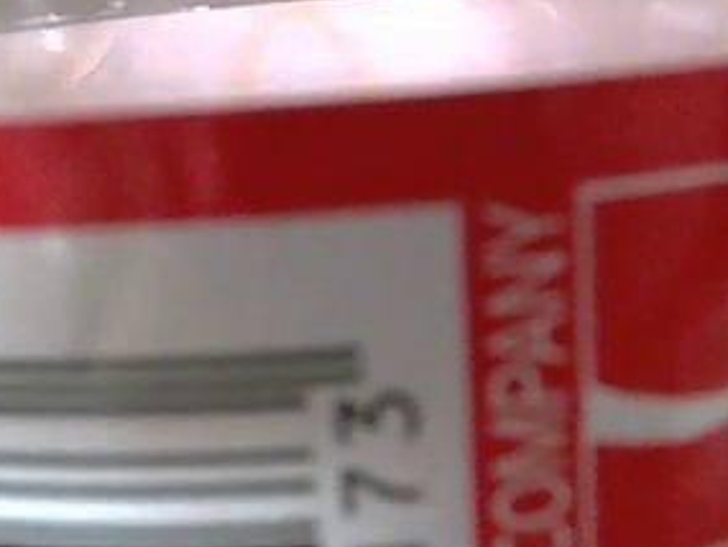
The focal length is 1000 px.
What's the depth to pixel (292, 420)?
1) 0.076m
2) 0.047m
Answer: 2
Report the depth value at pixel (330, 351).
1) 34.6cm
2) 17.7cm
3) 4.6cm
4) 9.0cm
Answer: 3
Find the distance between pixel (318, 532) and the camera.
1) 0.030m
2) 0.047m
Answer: 2
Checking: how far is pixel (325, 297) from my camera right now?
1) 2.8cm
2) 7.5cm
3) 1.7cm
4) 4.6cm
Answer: 4
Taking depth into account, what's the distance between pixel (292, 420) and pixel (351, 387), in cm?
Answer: 0.3cm.
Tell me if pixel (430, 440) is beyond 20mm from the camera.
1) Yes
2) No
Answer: 1
